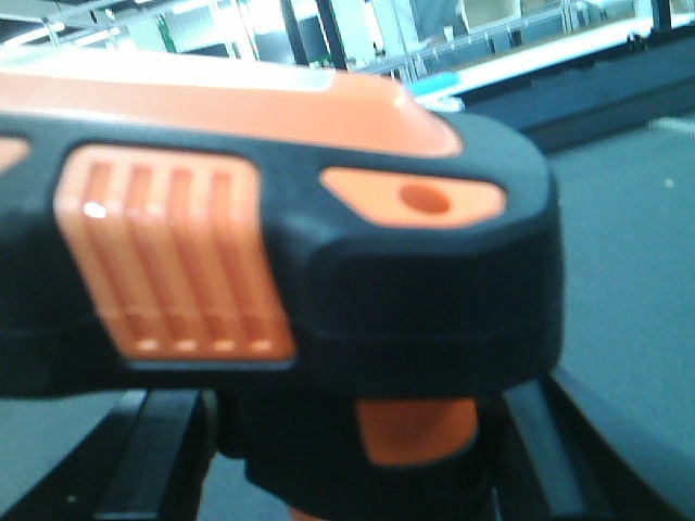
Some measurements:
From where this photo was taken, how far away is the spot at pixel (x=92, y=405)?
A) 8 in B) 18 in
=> B)
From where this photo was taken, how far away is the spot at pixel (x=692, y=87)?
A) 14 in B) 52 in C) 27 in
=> C)
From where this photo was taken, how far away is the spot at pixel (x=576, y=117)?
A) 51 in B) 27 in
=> B)
